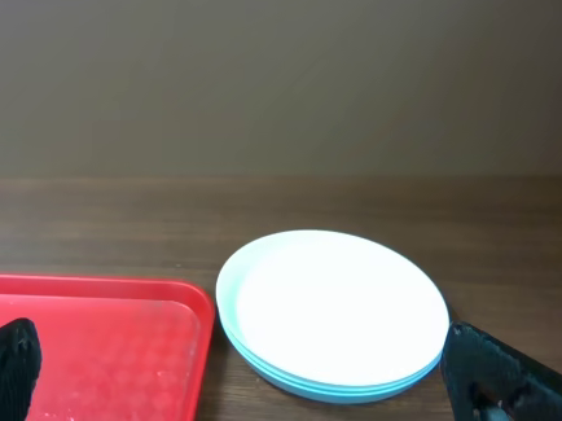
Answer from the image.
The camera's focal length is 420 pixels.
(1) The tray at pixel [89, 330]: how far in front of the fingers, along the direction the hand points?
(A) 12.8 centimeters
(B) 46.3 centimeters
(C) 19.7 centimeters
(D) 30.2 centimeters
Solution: (C)
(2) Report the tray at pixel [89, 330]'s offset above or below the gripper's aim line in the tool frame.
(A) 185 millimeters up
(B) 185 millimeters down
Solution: (B)
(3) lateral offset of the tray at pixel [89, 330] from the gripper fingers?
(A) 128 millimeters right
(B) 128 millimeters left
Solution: (B)
